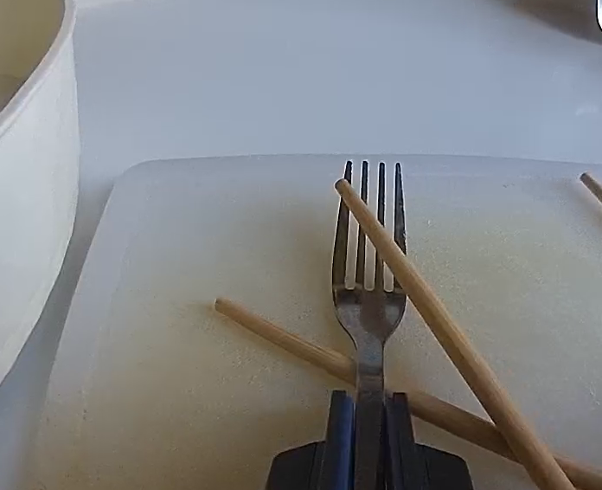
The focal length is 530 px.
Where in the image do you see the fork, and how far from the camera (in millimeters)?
(367,293), 156 millimeters

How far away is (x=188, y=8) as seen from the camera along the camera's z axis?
13.97 inches

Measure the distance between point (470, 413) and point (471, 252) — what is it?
60 millimetres

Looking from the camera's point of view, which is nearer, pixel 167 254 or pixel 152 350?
pixel 152 350

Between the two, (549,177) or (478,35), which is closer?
(549,177)

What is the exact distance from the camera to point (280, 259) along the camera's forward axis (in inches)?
6.66

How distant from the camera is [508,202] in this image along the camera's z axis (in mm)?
188

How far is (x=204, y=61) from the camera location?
0.944ft

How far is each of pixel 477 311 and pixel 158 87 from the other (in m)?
0.203

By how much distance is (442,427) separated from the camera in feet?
0.412

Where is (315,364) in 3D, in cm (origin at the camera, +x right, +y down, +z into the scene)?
(0.4, 3.2, 14.1)

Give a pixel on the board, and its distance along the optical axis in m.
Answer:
(542,249), 0.170 m

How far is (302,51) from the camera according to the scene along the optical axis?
29.5cm

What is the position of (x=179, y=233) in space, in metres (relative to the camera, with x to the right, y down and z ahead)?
(-0.042, -0.004, 0.179)

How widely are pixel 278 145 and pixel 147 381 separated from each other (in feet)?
0.396

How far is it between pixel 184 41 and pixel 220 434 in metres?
0.259

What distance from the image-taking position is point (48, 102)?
0.135 m

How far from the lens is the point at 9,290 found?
131 millimetres
